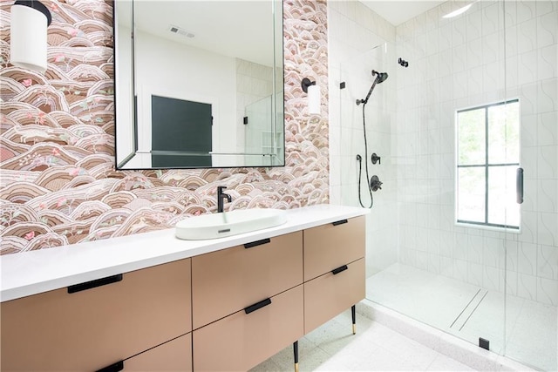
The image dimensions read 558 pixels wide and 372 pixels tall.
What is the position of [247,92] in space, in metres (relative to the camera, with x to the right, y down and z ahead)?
(-0.21, -0.61, 1.73)

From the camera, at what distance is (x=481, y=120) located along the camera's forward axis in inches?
79.3

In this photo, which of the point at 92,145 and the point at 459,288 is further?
the point at 459,288

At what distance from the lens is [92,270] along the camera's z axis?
0.82 m

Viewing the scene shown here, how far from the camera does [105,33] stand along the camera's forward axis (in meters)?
1.21

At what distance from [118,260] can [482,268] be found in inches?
97.9

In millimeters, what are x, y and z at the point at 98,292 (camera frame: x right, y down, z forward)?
(-580, 343, 846)

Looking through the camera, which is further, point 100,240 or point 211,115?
point 211,115

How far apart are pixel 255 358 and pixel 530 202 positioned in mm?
2071

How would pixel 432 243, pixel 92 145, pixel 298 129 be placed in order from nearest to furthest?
pixel 92 145, pixel 298 129, pixel 432 243

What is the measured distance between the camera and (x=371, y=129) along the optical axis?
244 cm

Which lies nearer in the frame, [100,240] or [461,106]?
[100,240]

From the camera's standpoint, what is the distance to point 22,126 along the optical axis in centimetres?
103

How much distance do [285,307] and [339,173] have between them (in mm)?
1322

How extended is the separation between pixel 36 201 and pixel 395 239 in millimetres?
2654

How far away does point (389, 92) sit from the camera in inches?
94.8

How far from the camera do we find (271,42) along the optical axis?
1843 millimetres

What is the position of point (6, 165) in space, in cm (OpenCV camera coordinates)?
(-104, -8, 100)

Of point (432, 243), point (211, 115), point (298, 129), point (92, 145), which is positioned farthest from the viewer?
point (432, 243)

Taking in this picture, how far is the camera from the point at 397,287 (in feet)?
7.48

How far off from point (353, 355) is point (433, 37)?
264 cm

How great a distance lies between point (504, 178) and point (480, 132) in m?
0.39

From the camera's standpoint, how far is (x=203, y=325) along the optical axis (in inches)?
42.6
